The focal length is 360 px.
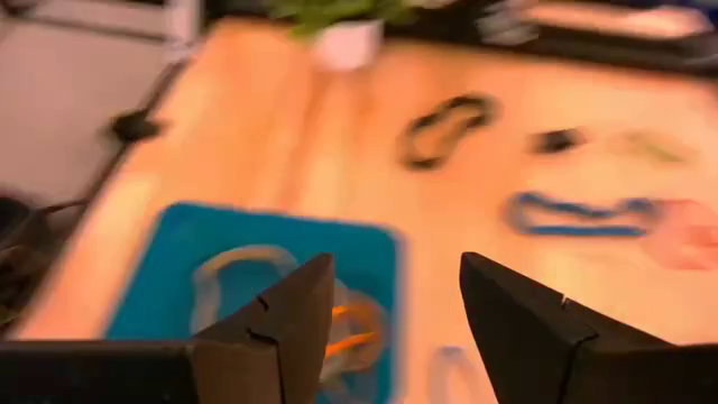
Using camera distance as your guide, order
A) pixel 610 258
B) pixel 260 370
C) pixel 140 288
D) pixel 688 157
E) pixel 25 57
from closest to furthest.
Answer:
pixel 260 370 < pixel 140 288 < pixel 610 258 < pixel 688 157 < pixel 25 57

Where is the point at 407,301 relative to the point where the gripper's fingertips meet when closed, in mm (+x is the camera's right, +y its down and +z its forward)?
(29, 62, 195)

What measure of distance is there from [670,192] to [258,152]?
44.1 cm

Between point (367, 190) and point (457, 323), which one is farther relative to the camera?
point (367, 190)

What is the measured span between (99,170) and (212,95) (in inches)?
5.60

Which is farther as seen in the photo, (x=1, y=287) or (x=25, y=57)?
(x=25, y=57)

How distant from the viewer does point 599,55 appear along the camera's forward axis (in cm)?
49.8

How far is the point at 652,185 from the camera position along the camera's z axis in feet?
1.28

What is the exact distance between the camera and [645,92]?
47.7 cm

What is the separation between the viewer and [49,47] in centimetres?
163.8

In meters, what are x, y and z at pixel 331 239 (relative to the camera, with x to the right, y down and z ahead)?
(-0.023, 0.028, 0.287)

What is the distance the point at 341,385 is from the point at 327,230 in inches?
4.45

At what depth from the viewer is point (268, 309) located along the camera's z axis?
0.07 meters

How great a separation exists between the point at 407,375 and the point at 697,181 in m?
0.39

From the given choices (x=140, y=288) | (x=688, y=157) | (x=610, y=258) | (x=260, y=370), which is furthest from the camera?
(x=688, y=157)

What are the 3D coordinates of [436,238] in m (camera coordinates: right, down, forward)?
(0.071, 0.032, 0.338)

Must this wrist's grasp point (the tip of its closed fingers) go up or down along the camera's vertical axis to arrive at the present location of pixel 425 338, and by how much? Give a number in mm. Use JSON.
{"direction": "down", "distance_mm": 88}

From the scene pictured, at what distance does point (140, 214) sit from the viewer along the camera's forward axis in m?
0.33

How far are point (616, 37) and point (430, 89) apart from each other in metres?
0.30

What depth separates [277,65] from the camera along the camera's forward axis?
18.15 inches

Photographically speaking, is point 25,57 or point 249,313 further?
point 25,57

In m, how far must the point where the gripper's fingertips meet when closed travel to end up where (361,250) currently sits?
0.19

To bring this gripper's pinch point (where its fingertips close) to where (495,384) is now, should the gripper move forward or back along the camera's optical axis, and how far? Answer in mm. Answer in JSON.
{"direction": "back", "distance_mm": 24}

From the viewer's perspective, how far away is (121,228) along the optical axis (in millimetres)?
324

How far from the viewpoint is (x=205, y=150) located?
1.242 ft

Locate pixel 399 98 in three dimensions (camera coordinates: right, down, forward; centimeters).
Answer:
(4.8, -12.8, 44.1)

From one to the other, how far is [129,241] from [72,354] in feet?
1.09
